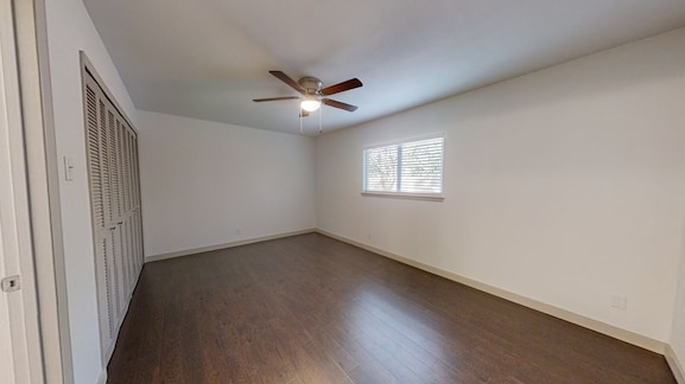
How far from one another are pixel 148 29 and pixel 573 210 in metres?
3.75

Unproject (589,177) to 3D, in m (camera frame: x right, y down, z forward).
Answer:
(2.11, -0.12, 2.11)

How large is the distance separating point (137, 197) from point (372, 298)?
3.44 m

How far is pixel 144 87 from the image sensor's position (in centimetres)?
255

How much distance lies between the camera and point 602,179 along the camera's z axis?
6.73ft

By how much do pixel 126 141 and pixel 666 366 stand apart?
16.8 feet

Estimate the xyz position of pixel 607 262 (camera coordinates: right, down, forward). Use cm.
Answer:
(220, 59, 205)

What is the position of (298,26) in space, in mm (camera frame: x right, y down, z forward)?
(-316, -1157, 1622)

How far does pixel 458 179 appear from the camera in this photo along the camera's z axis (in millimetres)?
2985

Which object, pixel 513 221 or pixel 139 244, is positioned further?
pixel 139 244

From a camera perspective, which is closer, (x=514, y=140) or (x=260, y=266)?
(x=514, y=140)

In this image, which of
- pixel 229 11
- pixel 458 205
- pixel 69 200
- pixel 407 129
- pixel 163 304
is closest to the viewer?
pixel 69 200

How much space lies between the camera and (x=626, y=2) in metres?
1.48

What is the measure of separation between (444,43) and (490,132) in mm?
1309

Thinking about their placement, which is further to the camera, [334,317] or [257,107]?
[257,107]

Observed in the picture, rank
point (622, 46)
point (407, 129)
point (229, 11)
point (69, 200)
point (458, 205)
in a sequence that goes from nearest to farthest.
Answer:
point (69, 200)
point (229, 11)
point (622, 46)
point (458, 205)
point (407, 129)

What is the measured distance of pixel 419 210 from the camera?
11.4 feet

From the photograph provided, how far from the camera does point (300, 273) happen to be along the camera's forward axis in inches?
127

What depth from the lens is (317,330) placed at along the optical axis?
80.3 inches

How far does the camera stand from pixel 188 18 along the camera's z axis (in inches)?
59.3

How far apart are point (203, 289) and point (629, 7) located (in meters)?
4.31

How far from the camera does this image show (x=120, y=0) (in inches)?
52.9

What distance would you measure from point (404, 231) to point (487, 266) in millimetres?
1185
